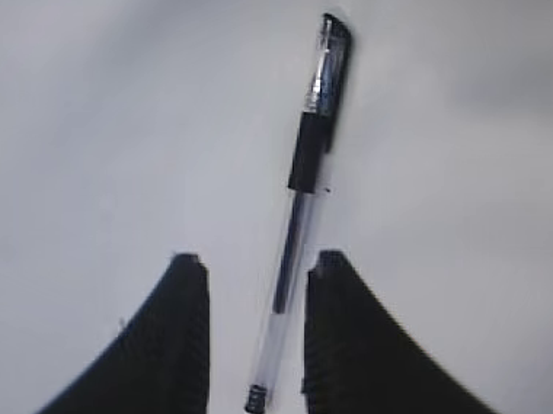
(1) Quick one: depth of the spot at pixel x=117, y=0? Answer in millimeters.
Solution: That's 299 mm.
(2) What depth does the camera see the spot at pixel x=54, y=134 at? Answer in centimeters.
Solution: About 30.6 cm.
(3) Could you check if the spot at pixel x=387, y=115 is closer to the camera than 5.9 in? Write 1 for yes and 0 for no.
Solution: 0
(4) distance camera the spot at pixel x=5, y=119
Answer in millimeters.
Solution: About 312 mm from the camera.
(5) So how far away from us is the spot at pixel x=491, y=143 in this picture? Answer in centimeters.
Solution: Roughly 26.2 cm from the viewpoint.
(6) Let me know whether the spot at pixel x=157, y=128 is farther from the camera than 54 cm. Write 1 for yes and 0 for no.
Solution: 0
